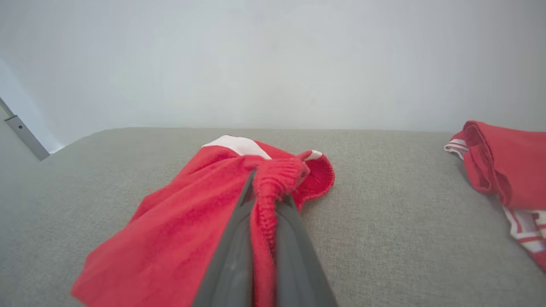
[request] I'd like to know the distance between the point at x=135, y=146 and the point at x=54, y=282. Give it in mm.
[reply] Just about 262 mm.
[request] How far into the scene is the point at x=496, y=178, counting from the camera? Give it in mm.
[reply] About 190 mm.
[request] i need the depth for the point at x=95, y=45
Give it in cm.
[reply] Roughly 55.7 cm from the viewpoint.
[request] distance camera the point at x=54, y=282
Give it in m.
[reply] About 0.189 m.
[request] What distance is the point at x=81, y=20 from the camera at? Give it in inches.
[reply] It's 20.7 in away.
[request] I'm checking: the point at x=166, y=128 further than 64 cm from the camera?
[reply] No.
